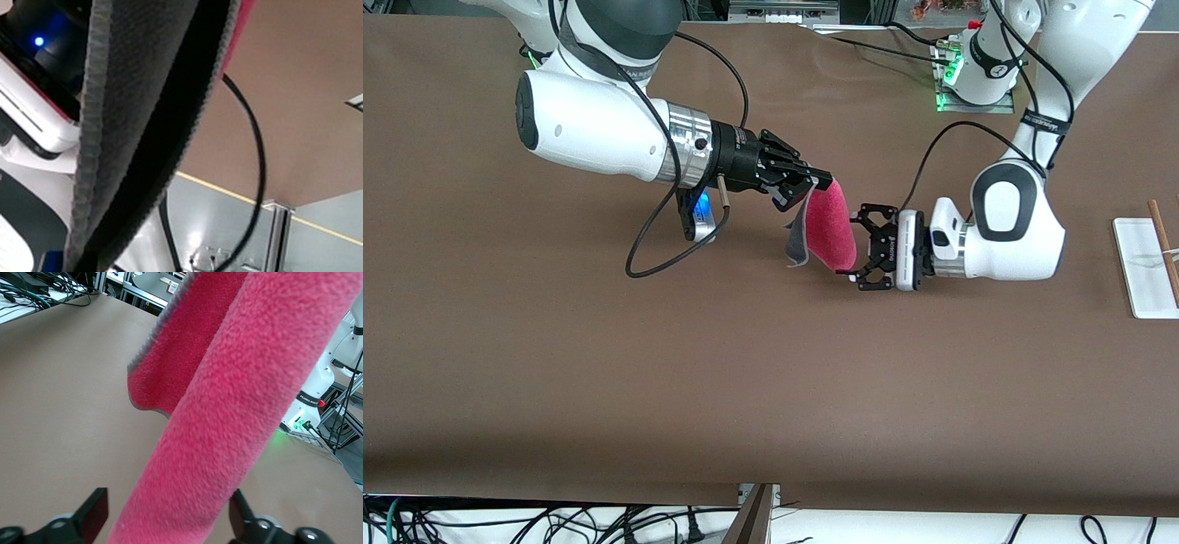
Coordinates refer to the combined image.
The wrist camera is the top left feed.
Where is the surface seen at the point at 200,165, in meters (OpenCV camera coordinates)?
(0.042, 0.071, 1.383)

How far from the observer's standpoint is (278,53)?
85.2 centimetres

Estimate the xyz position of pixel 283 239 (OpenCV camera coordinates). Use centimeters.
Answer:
(27.6, 28.2, 157.5)

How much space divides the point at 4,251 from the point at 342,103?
68.7cm

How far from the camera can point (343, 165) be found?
1.178 meters

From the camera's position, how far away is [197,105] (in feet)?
0.566

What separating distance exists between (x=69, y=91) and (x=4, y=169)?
0.106 metres

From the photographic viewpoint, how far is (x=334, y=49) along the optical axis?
811 mm

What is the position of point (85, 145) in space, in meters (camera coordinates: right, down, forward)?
(-0.026, 0.003, 0.147)

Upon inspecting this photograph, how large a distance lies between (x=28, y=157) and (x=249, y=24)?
0.529 m

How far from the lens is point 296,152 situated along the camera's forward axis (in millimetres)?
1174

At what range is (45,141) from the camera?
315 mm

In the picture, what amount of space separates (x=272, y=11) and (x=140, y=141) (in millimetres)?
635

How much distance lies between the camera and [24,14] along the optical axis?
31.9 centimetres

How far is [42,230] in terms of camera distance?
0.398 meters

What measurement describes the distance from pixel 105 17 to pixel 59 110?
0.174m

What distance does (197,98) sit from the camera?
172mm
